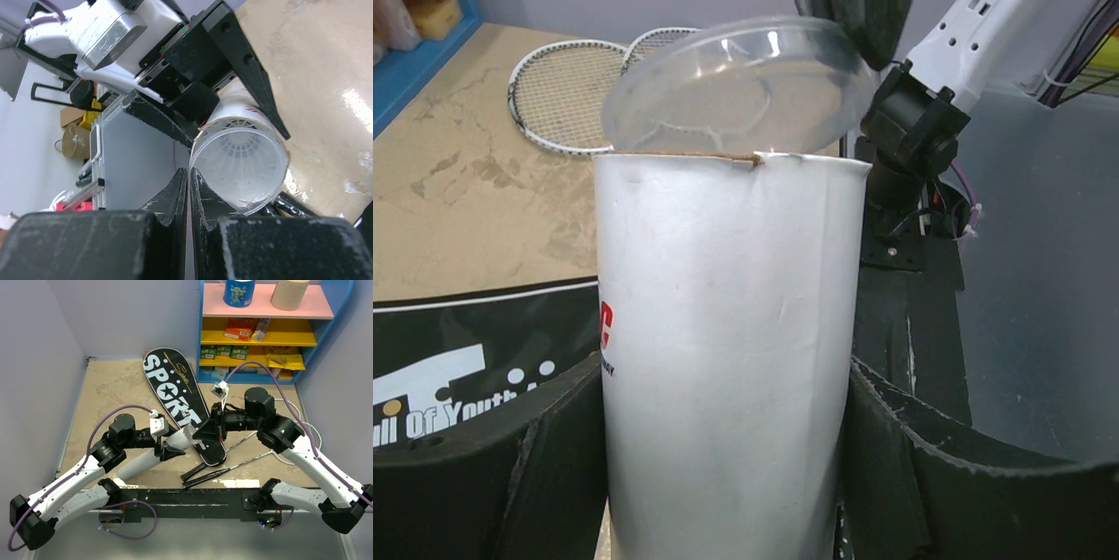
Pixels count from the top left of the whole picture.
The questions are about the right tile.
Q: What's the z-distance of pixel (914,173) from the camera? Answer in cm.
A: 43.0 cm
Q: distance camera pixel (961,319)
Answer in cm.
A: 44.3 cm
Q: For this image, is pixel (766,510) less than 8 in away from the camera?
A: yes
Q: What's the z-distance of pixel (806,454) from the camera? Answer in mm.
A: 94 mm
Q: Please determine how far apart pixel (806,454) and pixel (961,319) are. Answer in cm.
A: 39.8 cm
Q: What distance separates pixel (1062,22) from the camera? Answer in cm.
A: 60.4 cm
